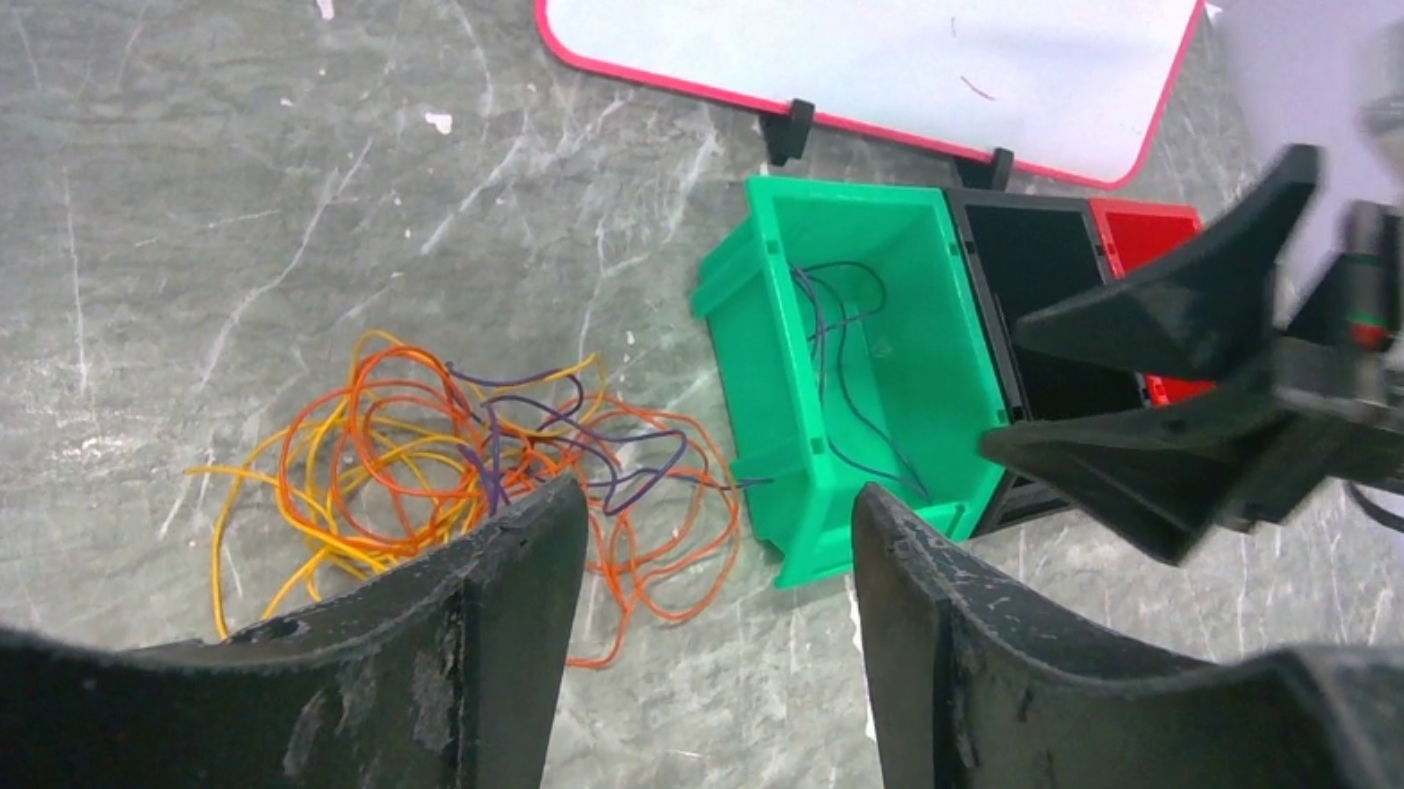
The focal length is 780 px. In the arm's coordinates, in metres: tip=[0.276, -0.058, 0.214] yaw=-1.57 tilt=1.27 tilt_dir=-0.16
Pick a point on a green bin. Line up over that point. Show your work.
Green bin: at (848, 244)
Going straight down, the gripper lands at: (503, 589)
Offset right in the image ~ 0.154 m
Offset up in the image ~ 0.189 m
Image right, in the arm's axes = (cos(yaw), sin(yaw)) = (cos(-1.57), sin(-1.57)) = (0.001, -1.000)
Image up, in the arm's axes = (-sin(yaw), cos(yaw)) = (1.000, 0.001)
Move = offset right * image right + offset up * image up = 0.154 * (0.001, -1.000) + 0.189 * (1.000, 0.001) = (0.189, -0.154) m
Target = tip + move = (0.276, -0.058) + (0.189, -0.154) = (0.465, -0.212) m
Length of the move = sqrt(0.189**2 + (-0.154)**2) = 0.244 m
Lined up to begin with (within 0.02 m)? 0.244 >= 0.02, so no
